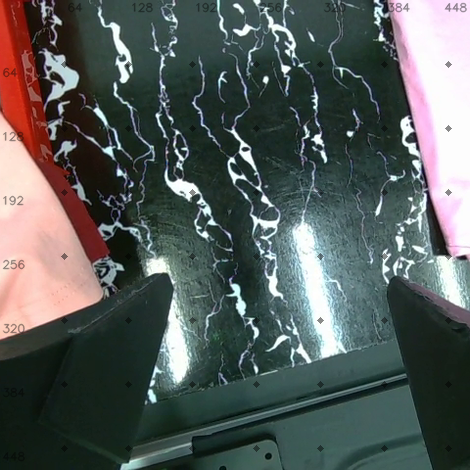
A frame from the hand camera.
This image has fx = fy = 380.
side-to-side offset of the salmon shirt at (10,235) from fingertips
Left: 162mm
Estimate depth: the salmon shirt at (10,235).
Roughly 225mm
